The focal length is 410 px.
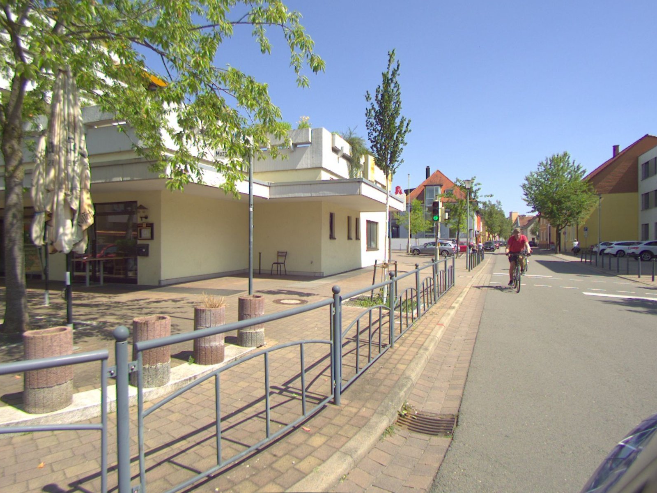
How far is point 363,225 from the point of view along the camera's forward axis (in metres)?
20.3

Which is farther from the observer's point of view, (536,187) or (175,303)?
(536,187)

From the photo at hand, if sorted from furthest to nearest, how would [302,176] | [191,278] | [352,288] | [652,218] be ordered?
[652,218]
[302,176]
[191,278]
[352,288]

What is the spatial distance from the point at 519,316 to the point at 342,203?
9.07 m

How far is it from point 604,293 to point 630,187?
46513 millimetres

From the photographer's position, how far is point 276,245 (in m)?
15.5

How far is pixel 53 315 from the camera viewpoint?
277 inches

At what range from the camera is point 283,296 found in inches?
372

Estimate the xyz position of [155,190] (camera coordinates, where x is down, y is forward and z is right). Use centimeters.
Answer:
(-156, 1144, -498)

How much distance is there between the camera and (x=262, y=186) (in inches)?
504

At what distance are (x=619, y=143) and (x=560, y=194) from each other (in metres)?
15.5

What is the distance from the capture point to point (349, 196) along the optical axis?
44.2 feet

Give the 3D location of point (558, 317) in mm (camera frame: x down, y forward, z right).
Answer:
(1343, 8345, 4511)

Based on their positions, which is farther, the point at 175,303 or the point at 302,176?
the point at 302,176

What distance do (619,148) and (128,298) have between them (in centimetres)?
6355

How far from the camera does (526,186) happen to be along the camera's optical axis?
2119 inches

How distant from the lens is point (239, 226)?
50.2 feet

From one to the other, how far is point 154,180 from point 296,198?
549 cm

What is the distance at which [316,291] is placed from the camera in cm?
1040

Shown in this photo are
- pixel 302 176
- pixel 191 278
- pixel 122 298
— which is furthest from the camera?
pixel 302 176

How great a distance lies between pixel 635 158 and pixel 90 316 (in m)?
59.0

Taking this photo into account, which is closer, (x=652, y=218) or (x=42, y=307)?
(x=42, y=307)

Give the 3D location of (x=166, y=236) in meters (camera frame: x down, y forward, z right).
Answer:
(-0.27, 11.62, -4.73)
